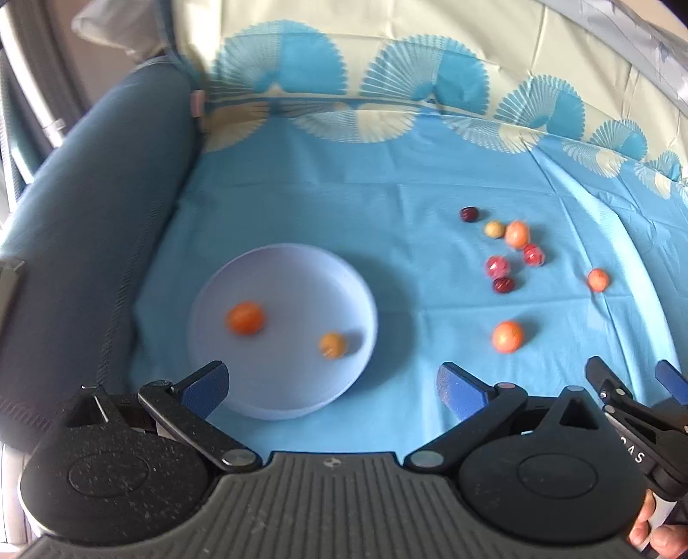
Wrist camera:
Edge to edge, the orange fruit spans 4 centimeters.
From the lens, the pale blue plate is about 37 centimeters away.
The distance between the lens and the dark blue padded armrest is 28 centimeters.
